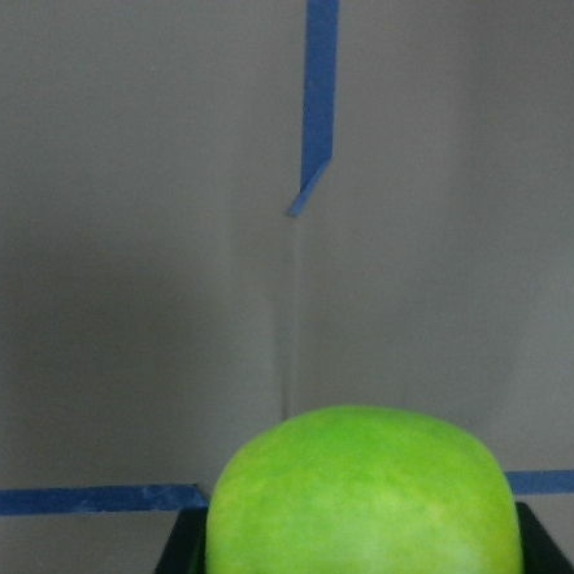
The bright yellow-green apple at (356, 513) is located 3 cm from the end effector's fingertips.
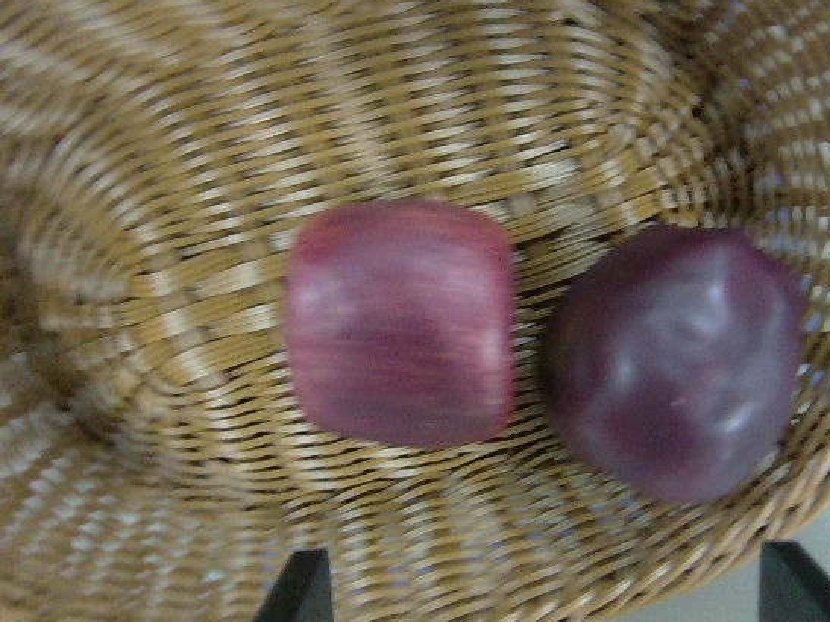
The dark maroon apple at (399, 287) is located 8 cm from the end effector's fingertips.
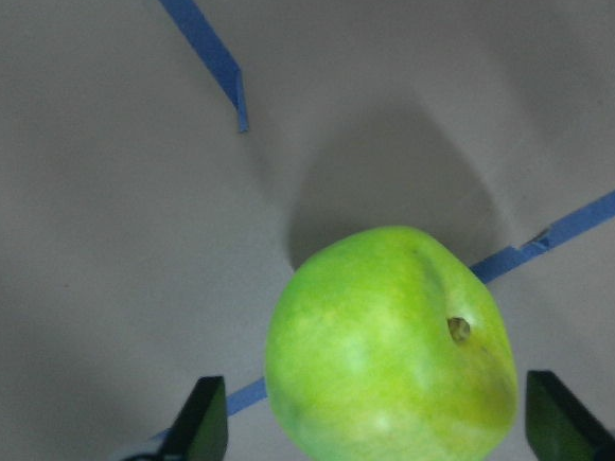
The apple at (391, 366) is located 3 cm from the end effector's fingertips.
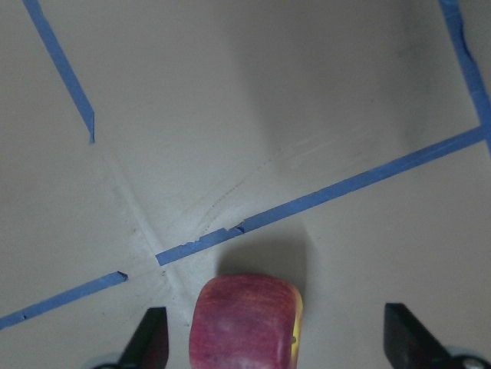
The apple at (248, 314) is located 6 cm from the end effector's fingertips.
